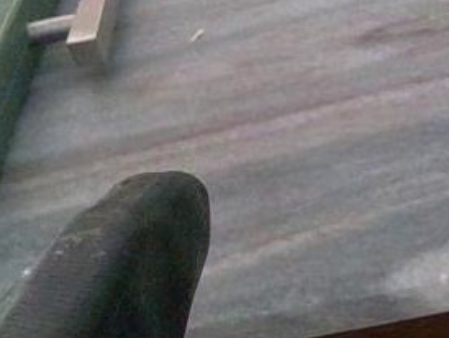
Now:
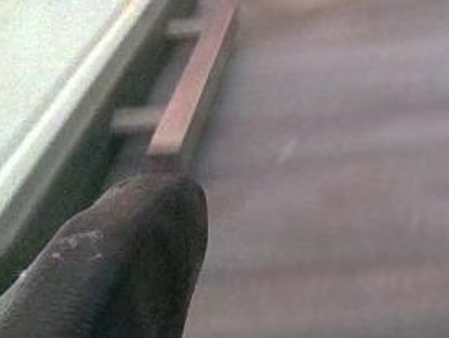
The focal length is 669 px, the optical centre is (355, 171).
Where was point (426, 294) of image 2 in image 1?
[332, 124]
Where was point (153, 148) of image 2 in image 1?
[70, 48]
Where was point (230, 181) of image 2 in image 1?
[147, 66]
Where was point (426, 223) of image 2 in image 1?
[327, 72]
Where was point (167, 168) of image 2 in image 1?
[87, 61]
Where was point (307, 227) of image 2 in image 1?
[222, 90]
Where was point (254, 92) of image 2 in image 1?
out of view
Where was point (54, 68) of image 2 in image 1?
out of view
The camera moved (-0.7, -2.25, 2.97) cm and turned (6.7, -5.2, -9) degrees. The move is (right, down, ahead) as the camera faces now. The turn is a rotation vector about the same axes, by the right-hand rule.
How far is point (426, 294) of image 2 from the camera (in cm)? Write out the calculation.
Same point in image 1: (332, 124)
Lens distortion: small
Corrected for the turn = (332, 124) rotated by (-6.7, 5.2, 9) degrees = (394, 204)
Disparity in y = 204 - 294 = -90 px
Pixels from centre = 204 - 171 = 33 px
Depth = (focal length * move down - pixels from centre * move ahead) / disparity = (669 * (-2.25) - 33 * 2.97) / (-90) = (-1505.25 - 98.01) / (-90) = -1603.26 / (-90) = 17.8 cm
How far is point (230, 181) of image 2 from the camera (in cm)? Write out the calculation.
Same point in image 1: (147, 66)
Lens distortion: small
Corrected for the turn = (147, 66) rotated by (-6.7, 5.2, 9) degrees = (226, 121)
Disparity in y = 121 - 181 = -60 px
Pixels from centre = 121 - 171 = -50 px
Depth = (focal length * move down - pixels from centre * move ahead) / disparity = (669 * (-2.25) - (-50) * 2.97) / (-60) = (-1505.25 - (-148.5)) / (-60) = -1356.75 / (-60) = 22.6 cm
